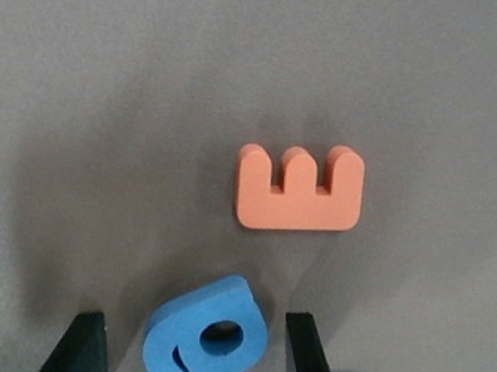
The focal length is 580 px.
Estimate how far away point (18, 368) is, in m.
0.16
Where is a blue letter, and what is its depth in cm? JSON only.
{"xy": [207, 335], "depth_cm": 15.8}
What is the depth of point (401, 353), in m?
0.17
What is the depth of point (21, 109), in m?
0.14
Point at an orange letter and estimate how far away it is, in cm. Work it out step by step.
Location: (299, 186)
Edge pixels: (237, 187), (362, 189)
Apparent span = √((362 − 237)² + (189 − 187)²) = 125 px
Real span ≈ 3.2 cm
Depth = focal length × real span ÷ apparent span = 580 × 3.2 ÷ 125 = 14.8 cm
